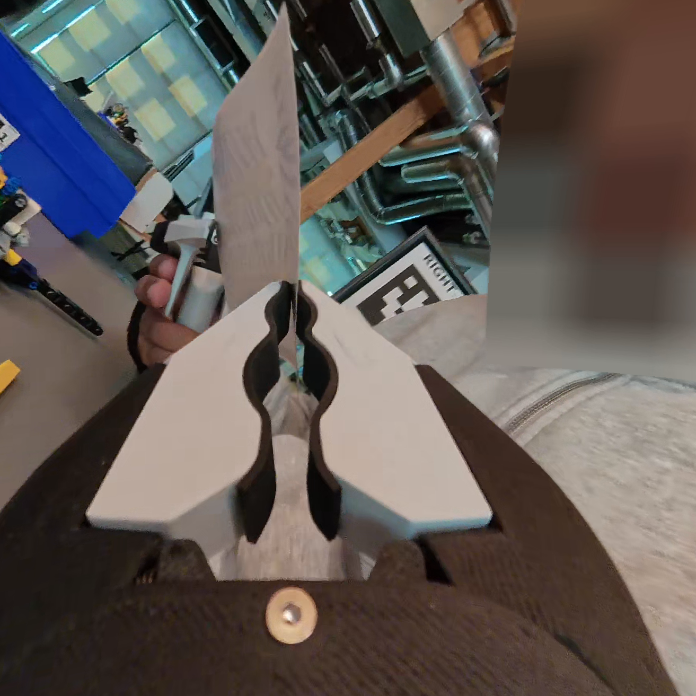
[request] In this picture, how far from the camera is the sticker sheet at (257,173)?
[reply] The sticker sheet at (257,173) sits about 130mm away.
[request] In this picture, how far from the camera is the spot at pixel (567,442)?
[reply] The spot at pixel (567,442) sits about 259mm away.
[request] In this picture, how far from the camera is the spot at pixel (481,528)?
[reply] The spot at pixel (481,528) sits about 68mm away.
